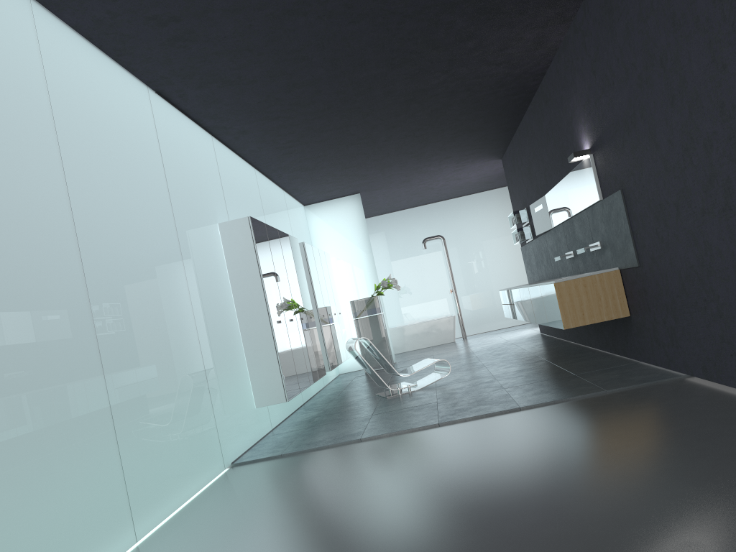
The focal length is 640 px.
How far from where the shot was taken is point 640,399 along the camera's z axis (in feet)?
17.6

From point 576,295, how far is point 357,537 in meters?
4.57

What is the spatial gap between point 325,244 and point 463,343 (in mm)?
4062

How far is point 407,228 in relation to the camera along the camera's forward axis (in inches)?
694

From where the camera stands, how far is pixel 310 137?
29.8 feet

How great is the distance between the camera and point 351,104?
26.4ft

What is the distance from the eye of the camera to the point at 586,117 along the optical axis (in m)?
7.15

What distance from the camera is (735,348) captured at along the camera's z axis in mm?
4753

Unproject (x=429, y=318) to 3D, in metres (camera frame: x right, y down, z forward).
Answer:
(1.69, 0.77, 17.51)

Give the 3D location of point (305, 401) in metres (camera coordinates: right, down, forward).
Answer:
(-0.99, 1.75, 10.02)

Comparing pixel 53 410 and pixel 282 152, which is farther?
pixel 282 152

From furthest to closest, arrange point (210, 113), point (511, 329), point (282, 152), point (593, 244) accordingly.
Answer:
point (511, 329) > point (282, 152) > point (593, 244) > point (210, 113)

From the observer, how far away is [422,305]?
691 inches

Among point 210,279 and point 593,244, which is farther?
point 593,244

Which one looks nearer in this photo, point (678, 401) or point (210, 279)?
point (678, 401)

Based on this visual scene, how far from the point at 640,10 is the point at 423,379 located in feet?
18.2

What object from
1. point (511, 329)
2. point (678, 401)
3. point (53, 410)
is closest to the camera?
point (53, 410)

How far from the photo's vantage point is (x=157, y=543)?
4.16m

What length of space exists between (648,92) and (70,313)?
4.77 metres

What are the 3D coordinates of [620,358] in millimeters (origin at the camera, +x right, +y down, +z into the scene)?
(3046, 825, 7682)

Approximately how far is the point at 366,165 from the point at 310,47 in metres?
5.40

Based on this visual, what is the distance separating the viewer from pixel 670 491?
3.17 metres

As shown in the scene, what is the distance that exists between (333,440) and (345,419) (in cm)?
116
